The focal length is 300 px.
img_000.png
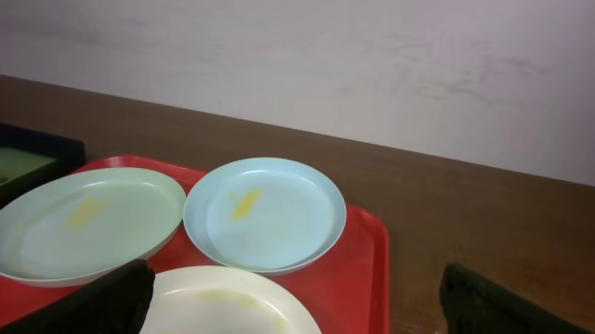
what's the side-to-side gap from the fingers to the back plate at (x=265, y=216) Left 3.7 cm.
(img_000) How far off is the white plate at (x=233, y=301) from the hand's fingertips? 19.9 cm.
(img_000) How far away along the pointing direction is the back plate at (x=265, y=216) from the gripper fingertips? 23.5 cm.
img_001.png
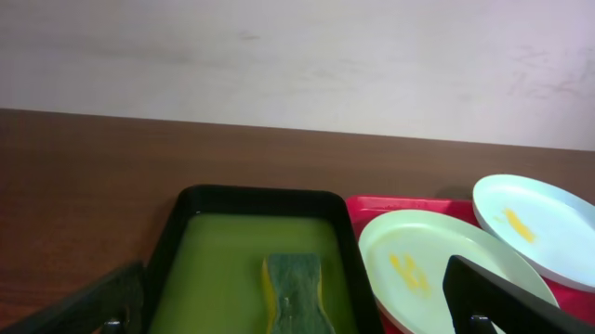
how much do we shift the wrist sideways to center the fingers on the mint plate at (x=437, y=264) Right 15.5 cm.
